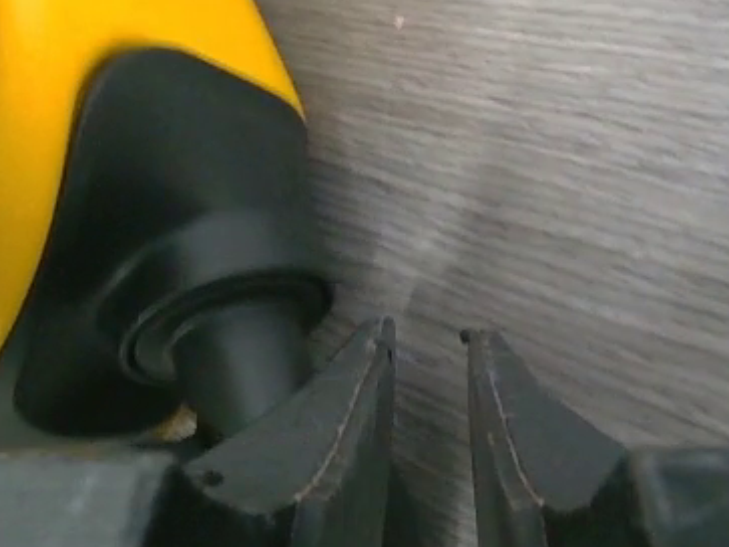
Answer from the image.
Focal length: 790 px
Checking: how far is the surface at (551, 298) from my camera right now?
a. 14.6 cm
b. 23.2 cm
a
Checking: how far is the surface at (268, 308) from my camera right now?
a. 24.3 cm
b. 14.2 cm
b
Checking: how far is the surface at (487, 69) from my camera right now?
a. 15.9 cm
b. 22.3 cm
a
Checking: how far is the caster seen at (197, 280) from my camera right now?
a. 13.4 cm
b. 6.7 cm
a
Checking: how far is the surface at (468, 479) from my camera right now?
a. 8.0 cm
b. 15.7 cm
b
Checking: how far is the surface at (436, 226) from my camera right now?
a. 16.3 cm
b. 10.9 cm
a
